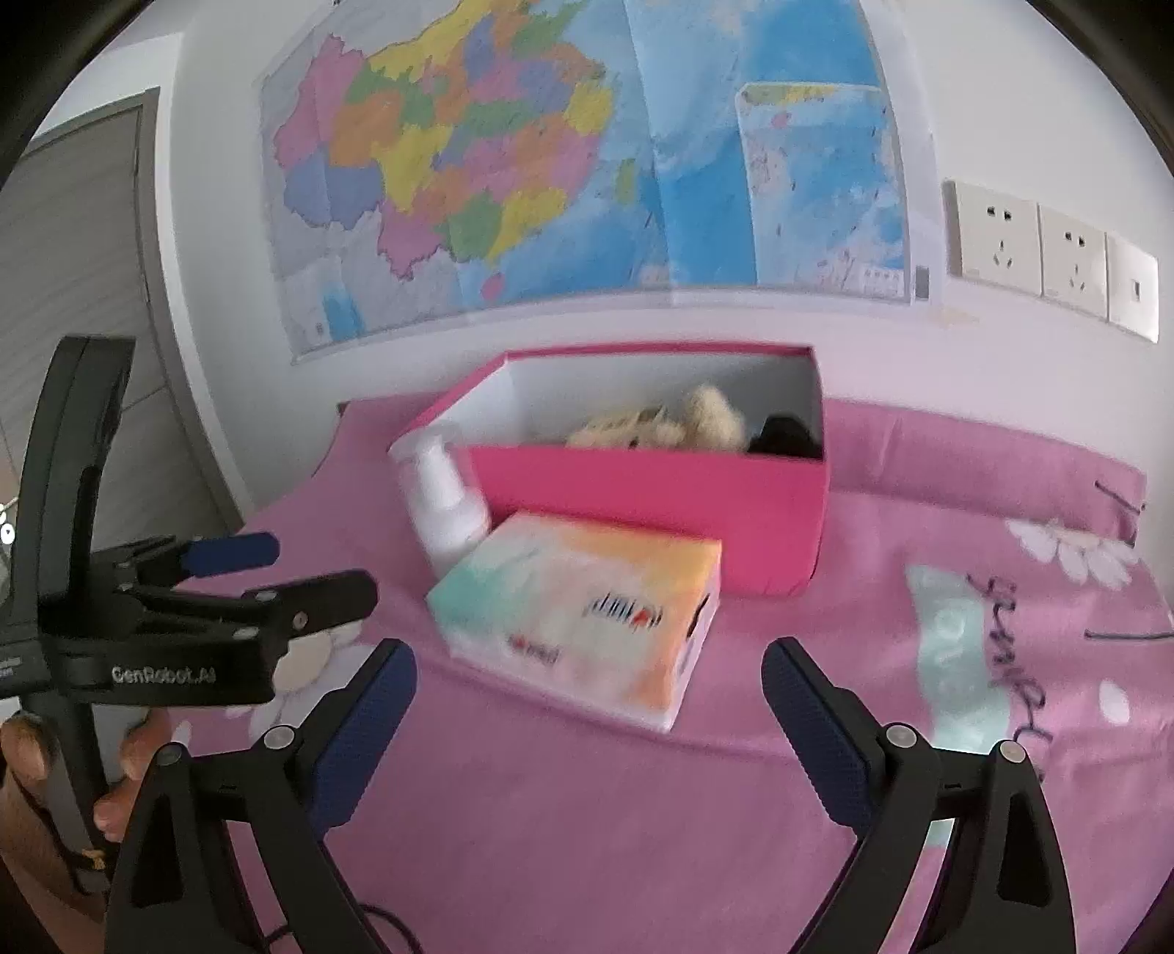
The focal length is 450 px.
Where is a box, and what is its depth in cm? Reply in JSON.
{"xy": [596, 614], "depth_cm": 18.4}
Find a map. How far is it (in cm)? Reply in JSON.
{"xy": [511, 150], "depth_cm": 33.1}
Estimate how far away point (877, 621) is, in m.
0.21
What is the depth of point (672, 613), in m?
0.18
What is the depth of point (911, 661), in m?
0.18
